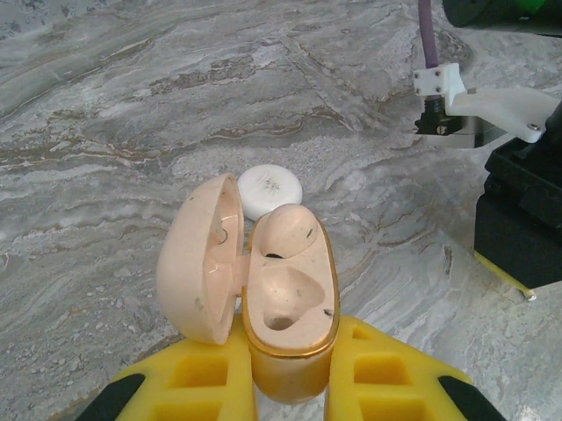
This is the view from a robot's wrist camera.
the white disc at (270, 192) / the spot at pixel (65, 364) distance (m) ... 0.159
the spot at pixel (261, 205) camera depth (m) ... 0.242
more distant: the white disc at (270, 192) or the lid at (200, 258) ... white disc
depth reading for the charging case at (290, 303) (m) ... 0.079
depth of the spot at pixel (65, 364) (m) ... 0.188
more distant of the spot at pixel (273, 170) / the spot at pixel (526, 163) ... spot at pixel (273, 170)
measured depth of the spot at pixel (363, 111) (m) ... 0.341
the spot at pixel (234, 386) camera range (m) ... 0.062
